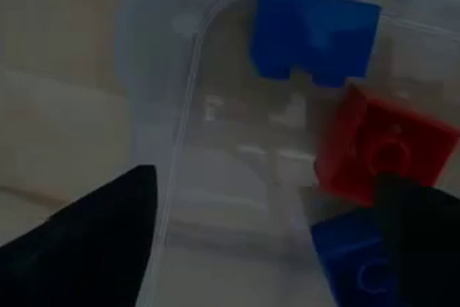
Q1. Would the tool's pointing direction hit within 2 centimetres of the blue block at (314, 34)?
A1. no

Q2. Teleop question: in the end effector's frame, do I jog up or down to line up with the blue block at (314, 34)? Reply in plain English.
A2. In the end effector's frame, pointing straight at the blue block at (314, 34) requires the gripper to move up.

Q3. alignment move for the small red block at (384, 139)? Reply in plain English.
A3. Shift it 3.5 centimetres to the right and 0.0 centimetres up.

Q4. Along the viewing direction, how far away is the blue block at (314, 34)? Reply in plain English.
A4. About 12.1 centimetres.

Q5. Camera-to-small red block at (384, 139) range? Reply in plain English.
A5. About 13.2 centimetres.

